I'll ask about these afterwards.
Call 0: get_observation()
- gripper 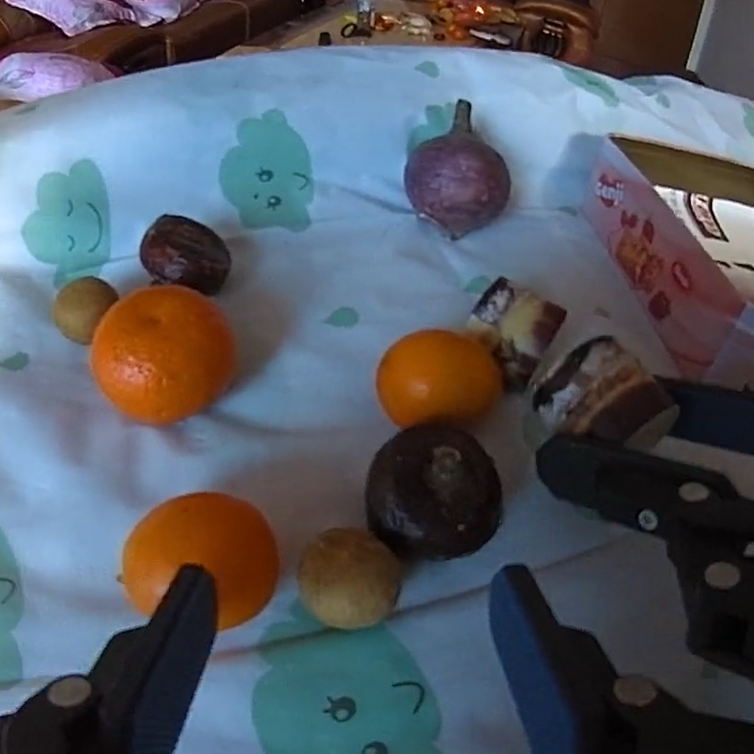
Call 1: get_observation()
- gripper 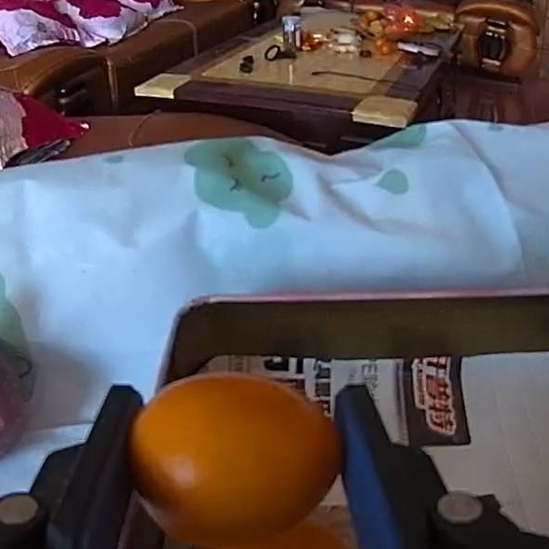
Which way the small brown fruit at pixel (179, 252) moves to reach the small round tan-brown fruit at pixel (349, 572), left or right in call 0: right.
